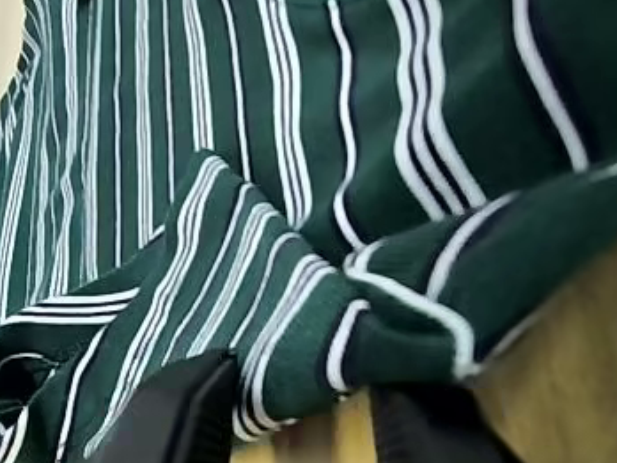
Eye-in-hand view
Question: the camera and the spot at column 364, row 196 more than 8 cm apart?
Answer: yep

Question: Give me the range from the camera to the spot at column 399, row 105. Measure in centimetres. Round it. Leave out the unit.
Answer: 11

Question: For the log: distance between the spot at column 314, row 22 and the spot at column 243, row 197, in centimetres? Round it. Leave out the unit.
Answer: 4

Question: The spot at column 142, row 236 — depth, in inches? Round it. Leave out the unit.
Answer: 7

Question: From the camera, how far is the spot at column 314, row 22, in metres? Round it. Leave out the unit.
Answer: 0.13

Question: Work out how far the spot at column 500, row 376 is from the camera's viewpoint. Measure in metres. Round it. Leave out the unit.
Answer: 0.08

